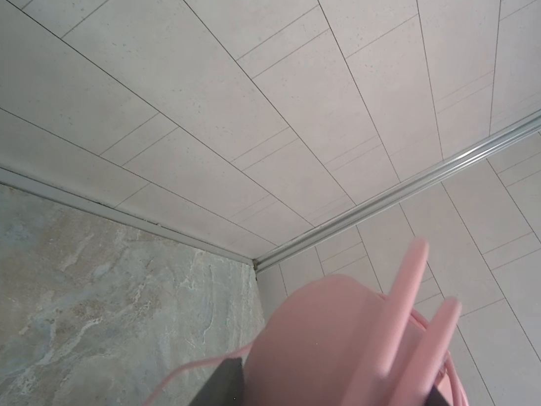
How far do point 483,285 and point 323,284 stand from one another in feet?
2.583

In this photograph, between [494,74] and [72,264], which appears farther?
[494,74]

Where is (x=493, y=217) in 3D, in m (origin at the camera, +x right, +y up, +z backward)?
(0.536, -0.034, -0.725)

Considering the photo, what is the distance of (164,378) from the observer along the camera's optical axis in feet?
1.842

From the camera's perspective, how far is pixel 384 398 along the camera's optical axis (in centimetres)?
7.2

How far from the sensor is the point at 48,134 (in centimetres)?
49.1

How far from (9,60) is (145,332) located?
38.7 centimetres

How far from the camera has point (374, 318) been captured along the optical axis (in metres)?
0.082

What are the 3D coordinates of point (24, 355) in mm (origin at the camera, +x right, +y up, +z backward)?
(-269, -157, -425)

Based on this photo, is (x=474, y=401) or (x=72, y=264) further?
(x=474, y=401)

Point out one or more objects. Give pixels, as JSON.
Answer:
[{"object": "headband", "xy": [312, 358]}]

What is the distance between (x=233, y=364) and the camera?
9.4 centimetres

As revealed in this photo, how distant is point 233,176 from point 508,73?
1.879ft

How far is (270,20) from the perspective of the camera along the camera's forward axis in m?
0.412

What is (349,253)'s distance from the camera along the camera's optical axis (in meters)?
0.891

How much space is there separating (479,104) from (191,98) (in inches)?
22.68

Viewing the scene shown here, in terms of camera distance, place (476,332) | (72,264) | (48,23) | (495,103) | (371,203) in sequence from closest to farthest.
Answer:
(48,23), (72,264), (495,103), (476,332), (371,203)

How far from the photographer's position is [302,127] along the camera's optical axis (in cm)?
58.8
